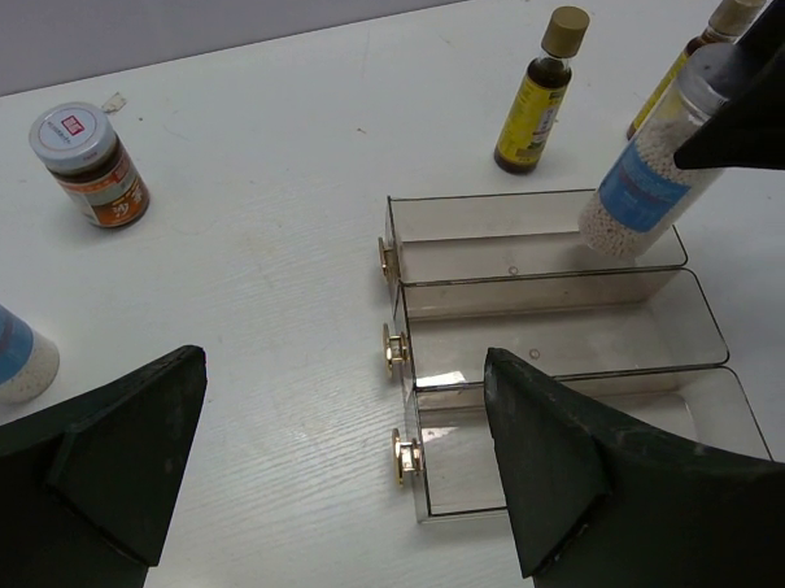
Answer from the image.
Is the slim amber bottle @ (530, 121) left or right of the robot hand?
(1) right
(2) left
1
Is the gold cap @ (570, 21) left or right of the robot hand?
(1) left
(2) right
2
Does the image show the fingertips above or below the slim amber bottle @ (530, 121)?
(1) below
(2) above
1
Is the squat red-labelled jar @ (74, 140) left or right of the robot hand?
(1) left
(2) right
1
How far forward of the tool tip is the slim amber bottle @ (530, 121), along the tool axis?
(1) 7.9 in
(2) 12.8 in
2
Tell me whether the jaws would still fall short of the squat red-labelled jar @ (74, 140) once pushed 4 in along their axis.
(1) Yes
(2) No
1
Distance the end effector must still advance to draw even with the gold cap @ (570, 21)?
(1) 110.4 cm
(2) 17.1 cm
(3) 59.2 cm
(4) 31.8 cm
4
